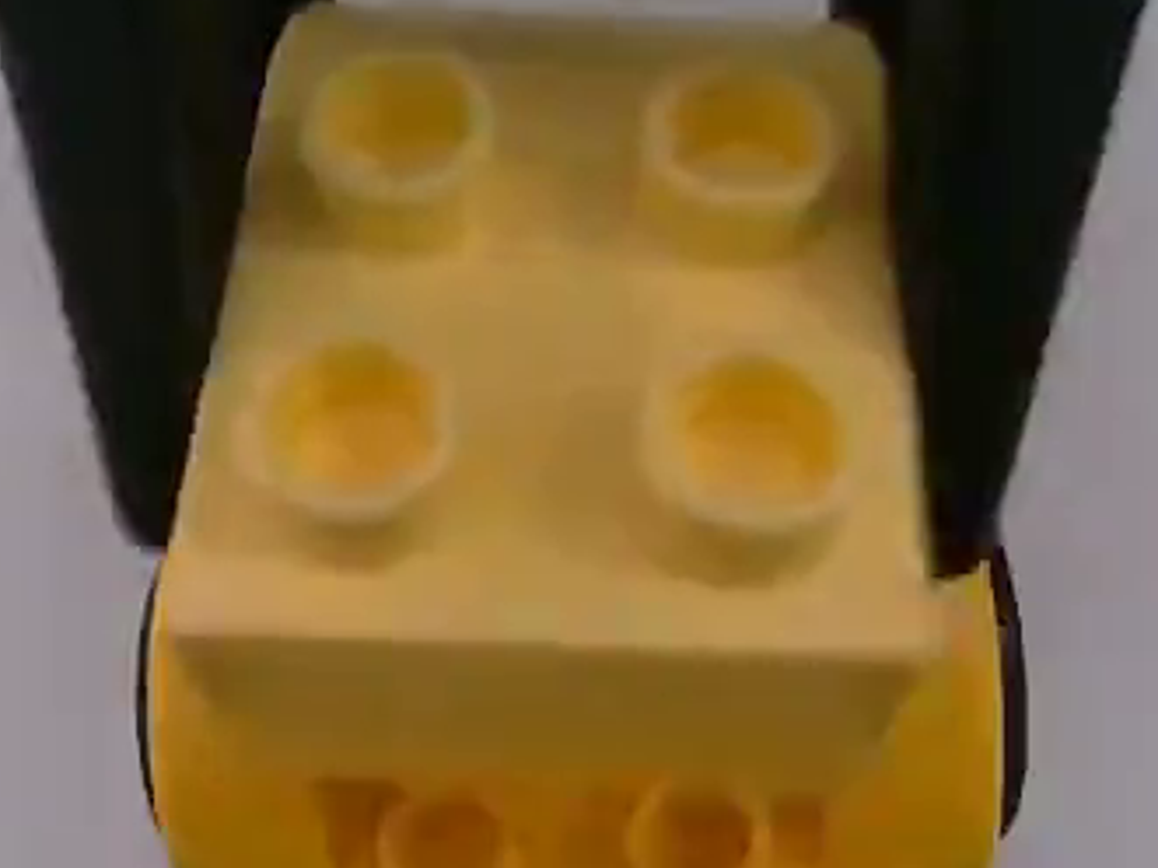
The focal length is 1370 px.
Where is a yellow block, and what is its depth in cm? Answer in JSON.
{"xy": [554, 498], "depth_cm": 6.1}
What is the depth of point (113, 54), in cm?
5.7
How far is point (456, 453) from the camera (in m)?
0.06
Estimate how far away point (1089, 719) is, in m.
0.12
